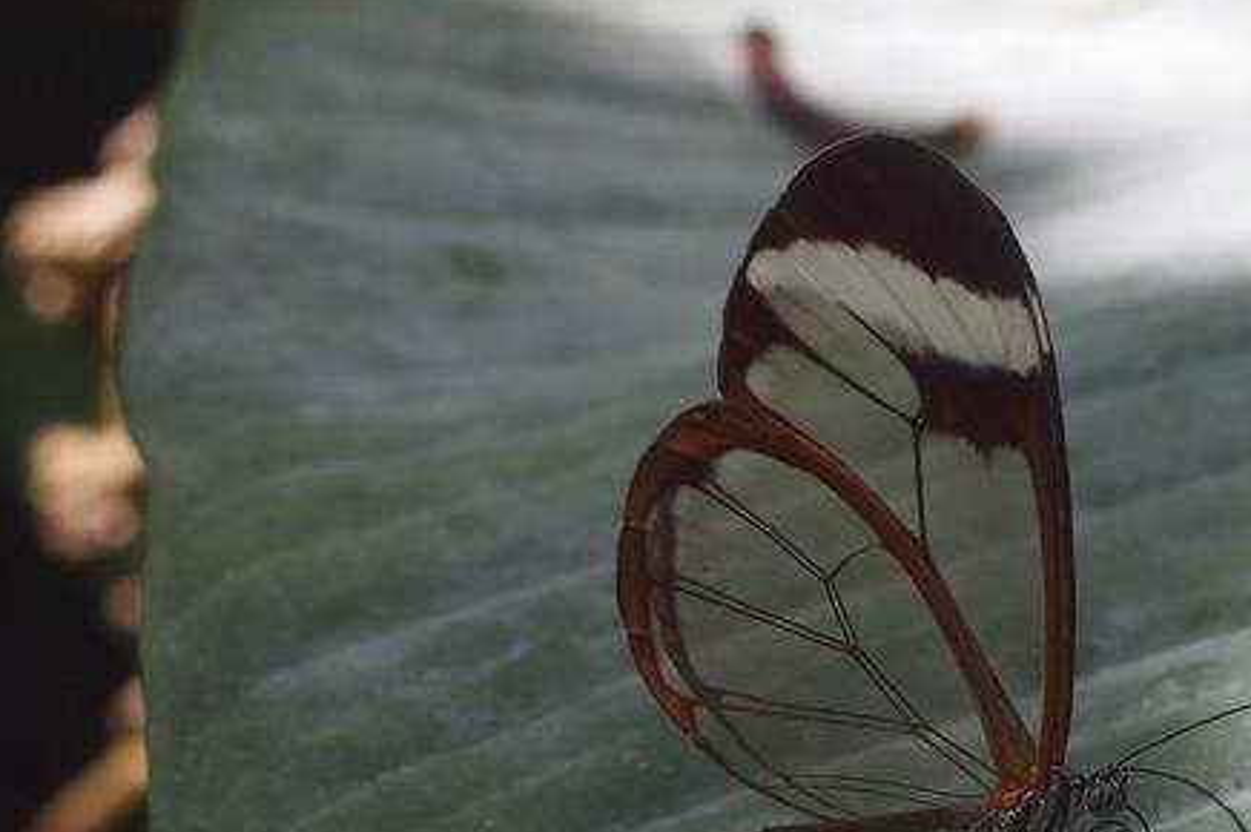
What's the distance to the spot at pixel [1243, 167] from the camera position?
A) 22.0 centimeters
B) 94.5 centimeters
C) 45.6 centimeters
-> A
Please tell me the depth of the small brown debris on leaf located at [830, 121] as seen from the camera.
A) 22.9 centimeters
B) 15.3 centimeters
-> A
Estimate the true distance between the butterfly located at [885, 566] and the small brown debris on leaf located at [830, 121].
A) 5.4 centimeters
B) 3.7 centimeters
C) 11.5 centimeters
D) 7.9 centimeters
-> A
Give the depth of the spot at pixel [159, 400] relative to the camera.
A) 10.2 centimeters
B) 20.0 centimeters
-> B
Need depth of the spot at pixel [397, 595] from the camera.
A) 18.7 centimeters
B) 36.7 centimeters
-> A
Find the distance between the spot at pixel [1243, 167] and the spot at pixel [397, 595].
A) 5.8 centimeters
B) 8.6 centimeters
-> A
